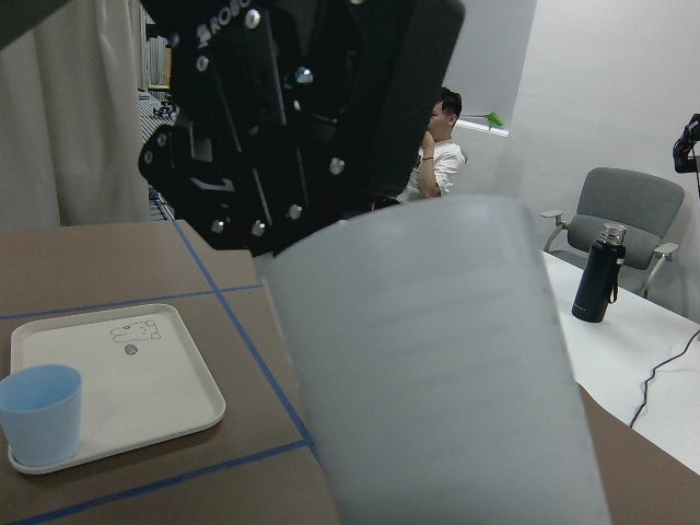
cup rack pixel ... No cup rack in this image
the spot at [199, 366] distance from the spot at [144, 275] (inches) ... 13
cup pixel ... [438, 362]
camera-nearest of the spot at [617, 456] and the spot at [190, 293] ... spot at [617, 456]
